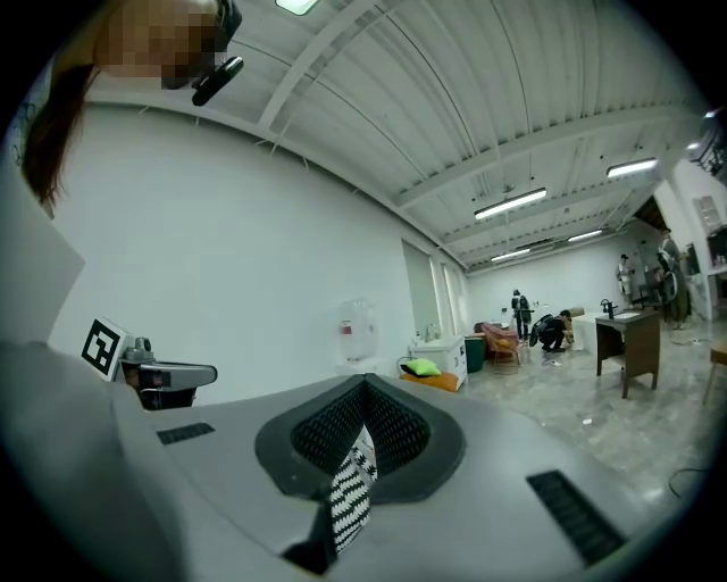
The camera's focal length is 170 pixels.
1. camera to the point at (478, 310) distance pls
[metres] Reply in plain English.
Roughly 4.59 m from the viewpoint.
2. How far is the point at (464, 224) to the point at (495, 290)? [metres] Reply in plain English.
I'd say 2.54 m.
3. Who's farther from the camera here, the point at (409, 290) or the point at (495, 290)? Reply in plain English.
I'd go with the point at (495, 290).
